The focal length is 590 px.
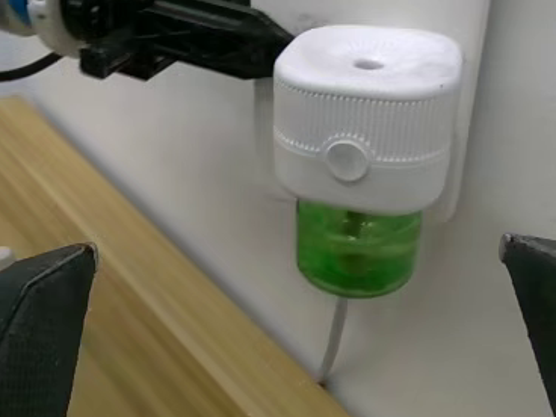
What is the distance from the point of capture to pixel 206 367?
405 millimetres

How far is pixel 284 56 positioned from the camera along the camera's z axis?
0.187 meters

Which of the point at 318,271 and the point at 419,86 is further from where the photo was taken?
the point at 318,271

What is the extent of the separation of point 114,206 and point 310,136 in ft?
1.232

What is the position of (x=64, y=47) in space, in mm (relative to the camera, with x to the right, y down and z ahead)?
(-93, -70, 251)

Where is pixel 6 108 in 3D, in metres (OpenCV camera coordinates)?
(-0.295, -0.108, 0.624)

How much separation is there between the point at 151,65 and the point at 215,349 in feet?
0.759

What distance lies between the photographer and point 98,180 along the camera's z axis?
544 millimetres

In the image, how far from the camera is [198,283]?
0.462 meters

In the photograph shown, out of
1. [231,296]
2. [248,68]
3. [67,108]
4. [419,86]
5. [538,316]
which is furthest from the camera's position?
[67,108]

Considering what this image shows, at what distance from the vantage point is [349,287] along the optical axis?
8.90 inches

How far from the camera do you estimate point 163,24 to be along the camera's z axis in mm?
233

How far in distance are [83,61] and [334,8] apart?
0.341ft

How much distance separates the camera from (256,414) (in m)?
0.385

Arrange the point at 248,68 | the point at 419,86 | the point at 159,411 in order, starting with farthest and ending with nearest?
1. the point at 159,411
2. the point at 248,68
3. the point at 419,86

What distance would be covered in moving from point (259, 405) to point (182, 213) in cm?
16.4

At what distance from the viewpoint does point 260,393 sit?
0.397 m

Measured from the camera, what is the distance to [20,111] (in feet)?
2.034

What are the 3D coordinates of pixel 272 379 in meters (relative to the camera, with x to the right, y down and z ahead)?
(-0.004, 0.118, 0.407)

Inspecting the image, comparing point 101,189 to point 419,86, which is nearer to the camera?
point 419,86

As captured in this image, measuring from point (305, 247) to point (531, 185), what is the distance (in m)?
0.097

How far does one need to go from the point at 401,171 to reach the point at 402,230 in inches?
1.70

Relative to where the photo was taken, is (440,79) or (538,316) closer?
(538,316)
